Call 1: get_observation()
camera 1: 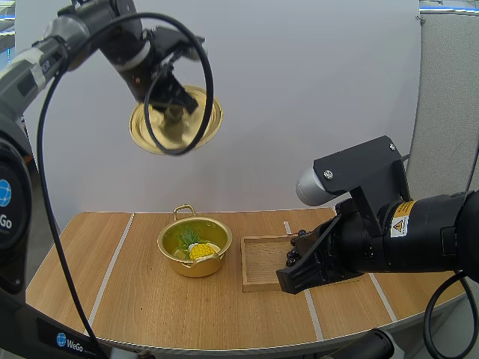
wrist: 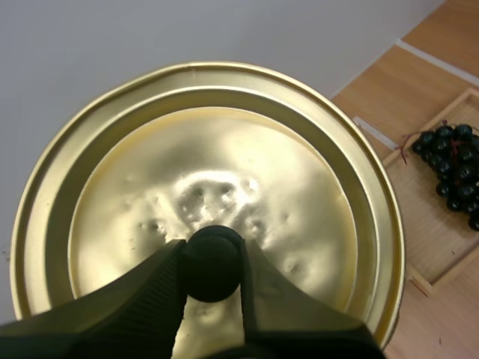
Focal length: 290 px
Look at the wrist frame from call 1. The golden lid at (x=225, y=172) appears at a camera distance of 14.0 centimeters.
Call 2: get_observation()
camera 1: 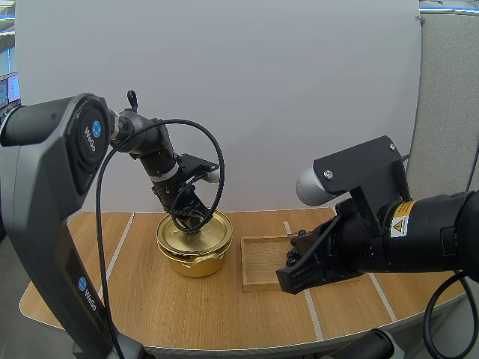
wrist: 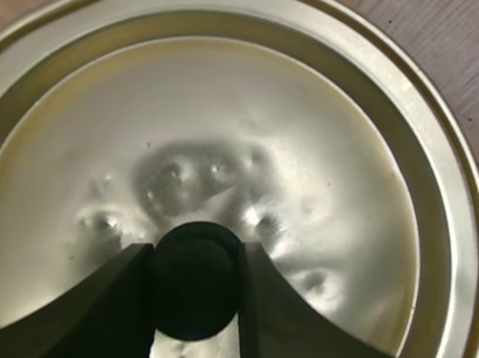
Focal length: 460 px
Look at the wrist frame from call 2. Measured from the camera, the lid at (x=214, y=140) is 13.7 centimeters away.
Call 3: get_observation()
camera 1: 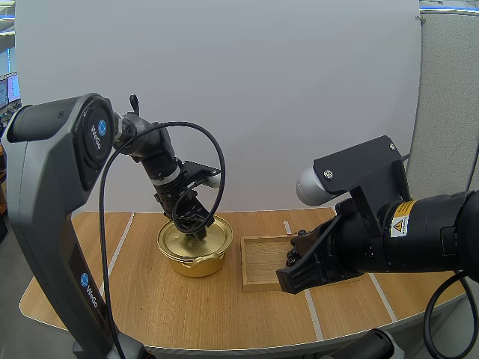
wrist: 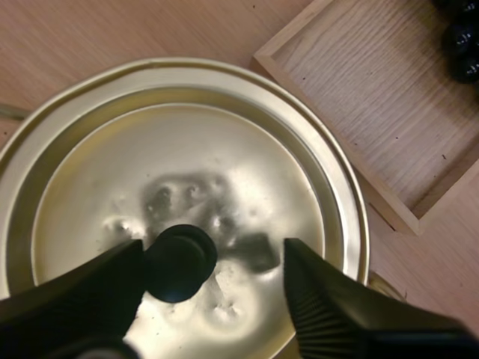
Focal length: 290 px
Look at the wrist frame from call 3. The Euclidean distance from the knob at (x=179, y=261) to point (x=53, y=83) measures 15.9 centimeters.
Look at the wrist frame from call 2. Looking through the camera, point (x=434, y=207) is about 13.4 centimeters away.
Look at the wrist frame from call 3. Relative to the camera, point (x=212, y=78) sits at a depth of 12.7 centimeters.
